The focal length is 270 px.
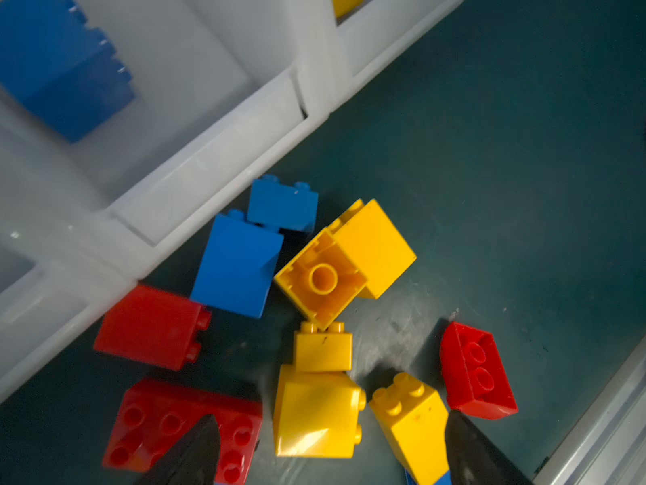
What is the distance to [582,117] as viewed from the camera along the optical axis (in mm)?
222

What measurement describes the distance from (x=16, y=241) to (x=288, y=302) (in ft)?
0.357

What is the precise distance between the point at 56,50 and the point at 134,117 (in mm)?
36

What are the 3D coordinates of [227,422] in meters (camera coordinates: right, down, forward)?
(-0.045, 0.079, 0.124)

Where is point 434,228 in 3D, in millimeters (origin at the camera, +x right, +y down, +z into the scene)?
(76, -8, 183)

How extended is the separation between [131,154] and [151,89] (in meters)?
0.035

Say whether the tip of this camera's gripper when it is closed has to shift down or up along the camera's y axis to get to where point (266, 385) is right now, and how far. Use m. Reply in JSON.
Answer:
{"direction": "down", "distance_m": 0.019}

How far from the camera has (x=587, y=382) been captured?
20.0cm

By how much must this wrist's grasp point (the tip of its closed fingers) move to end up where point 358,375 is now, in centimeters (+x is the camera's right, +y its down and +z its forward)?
(2.0, 2.0, 7.3)

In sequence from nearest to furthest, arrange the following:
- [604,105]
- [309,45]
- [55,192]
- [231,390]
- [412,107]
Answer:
[55,192] < [309,45] < [231,390] < [412,107] < [604,105]

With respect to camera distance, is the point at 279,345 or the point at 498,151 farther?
the point at 498,151

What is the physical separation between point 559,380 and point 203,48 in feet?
1.044

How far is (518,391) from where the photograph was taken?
0.610ft

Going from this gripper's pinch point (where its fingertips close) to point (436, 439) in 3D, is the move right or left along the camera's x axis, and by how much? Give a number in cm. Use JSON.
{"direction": "right", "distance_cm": 6.0}

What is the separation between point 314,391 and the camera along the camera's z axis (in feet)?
0.407

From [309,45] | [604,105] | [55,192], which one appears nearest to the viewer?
[55,192]

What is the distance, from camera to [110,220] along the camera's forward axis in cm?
10.0

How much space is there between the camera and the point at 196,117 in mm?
156

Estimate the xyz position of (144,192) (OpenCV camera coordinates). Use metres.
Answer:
(-0.067, -0.017, 0.105)

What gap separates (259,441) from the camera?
14.7 centimetres

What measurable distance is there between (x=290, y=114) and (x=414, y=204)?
0.326ft

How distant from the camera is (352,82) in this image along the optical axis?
0.136 m

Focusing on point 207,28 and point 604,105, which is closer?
point 207,28

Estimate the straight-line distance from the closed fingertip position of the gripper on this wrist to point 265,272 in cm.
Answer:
6.5

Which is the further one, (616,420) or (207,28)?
(616,420)

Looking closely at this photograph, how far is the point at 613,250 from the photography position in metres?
0.217

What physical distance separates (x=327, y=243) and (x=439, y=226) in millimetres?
96
